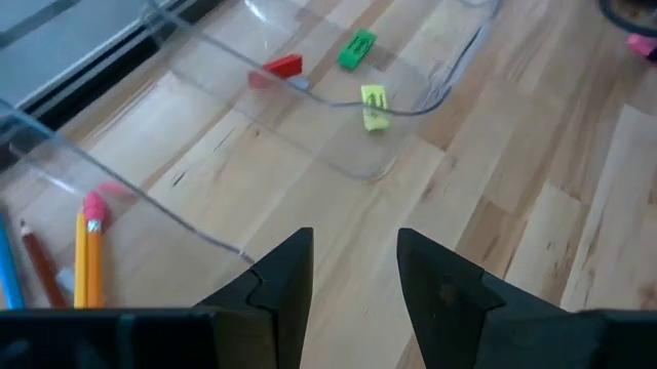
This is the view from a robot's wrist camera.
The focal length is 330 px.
[request] Sweeping your eyes left to right across the picture, which one do you see second, the orange pencil at (94, 203) or the yellow eraser at (373, 91)?
[reply] The yellow eraser.
[request] Picture this frame reflected across its vertical center line. On which side of the orange pencil at (94, 203), left or right, does the yellow eraser at (373, 91) land?
[reply] Left.
